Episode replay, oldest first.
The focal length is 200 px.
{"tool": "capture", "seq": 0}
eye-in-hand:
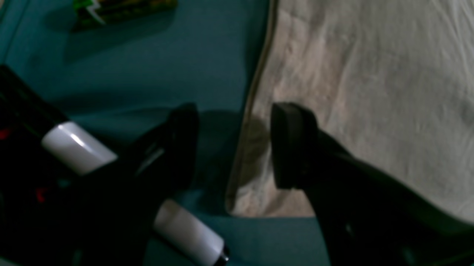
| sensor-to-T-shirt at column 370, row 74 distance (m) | 0.129 |
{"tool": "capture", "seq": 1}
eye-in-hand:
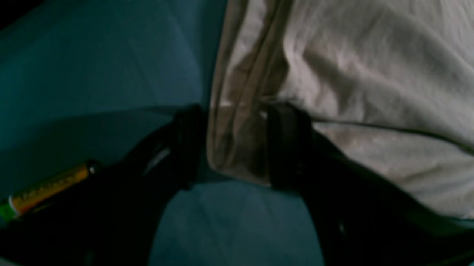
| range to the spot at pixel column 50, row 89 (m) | 0.100 |
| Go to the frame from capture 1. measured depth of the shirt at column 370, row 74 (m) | 0.125 |
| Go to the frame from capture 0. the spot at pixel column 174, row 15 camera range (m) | 0.108 |
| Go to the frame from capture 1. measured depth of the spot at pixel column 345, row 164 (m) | 0.068 |
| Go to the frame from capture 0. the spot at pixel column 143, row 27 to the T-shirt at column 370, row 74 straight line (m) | 0.138 |
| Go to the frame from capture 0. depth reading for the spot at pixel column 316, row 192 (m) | 0.080 |
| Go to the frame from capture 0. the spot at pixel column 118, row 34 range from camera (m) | 0.103 |
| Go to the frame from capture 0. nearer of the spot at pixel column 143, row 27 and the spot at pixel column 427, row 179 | spot at pixel column 143, row 27 |
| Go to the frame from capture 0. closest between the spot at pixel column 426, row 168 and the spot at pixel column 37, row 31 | spot at pixel column 37, row 31 |
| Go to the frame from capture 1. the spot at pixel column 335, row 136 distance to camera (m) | 0.128 |
